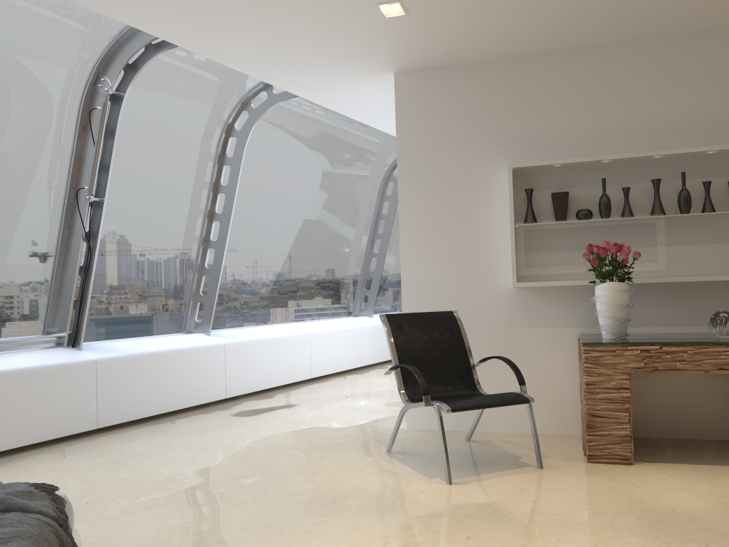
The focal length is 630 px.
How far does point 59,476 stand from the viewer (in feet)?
13.3

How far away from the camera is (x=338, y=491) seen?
11.7 ft

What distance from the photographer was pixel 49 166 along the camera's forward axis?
5.07 meters

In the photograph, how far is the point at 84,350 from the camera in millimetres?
5376

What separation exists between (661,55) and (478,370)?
2.67 metres

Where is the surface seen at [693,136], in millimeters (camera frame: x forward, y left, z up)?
(4502, -2343, 977)

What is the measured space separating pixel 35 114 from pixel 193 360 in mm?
2612

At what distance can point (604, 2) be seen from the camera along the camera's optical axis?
13.1ft

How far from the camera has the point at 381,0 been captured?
153 inches

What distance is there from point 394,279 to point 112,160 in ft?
20.3

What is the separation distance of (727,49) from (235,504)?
4.42 meters

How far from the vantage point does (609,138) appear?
15.3 ft

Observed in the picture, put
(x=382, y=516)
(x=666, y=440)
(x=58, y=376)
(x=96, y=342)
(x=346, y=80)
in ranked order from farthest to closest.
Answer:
(x=96, y=342), (x=346, y=80), (x=58, y=376), (x=666, y=440), (x=382, y=516)

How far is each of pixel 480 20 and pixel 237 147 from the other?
3.12m

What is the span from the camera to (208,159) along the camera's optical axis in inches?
256

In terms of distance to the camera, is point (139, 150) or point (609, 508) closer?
point (609, 508)

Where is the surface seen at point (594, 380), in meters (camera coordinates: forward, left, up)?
(3.94, -1.44, -0.67)

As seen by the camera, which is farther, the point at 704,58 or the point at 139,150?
the point at 139,150

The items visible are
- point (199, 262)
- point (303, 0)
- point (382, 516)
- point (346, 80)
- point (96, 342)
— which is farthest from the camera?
point (199, 262)

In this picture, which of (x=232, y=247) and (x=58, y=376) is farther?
(x=232, y=247)

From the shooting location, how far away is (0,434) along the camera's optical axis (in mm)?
4553

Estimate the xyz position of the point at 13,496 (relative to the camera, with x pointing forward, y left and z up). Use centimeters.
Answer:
(205, 114, -73)

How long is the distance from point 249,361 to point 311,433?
2059mm
